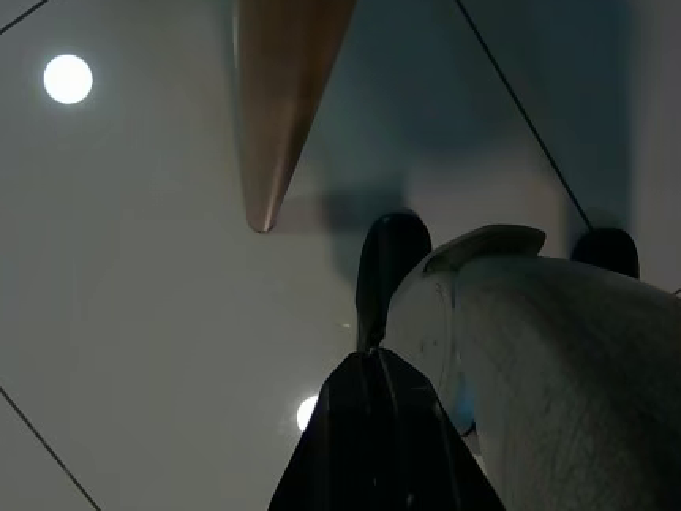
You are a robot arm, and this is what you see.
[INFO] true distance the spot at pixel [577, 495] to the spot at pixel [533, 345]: 2.0 inches.
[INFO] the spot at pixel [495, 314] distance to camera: 7.9 inches.
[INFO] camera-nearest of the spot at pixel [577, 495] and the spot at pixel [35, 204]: The spot at pixel [577, 495].
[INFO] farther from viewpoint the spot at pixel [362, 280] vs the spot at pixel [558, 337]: The spot at pixel [362, 280].
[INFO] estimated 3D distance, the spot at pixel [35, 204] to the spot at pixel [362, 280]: 12.4 inches.
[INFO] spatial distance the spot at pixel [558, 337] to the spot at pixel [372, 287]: 16.9 inches.
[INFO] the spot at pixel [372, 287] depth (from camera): 23.3 inches.
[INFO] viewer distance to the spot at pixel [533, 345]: 6.7 inches.
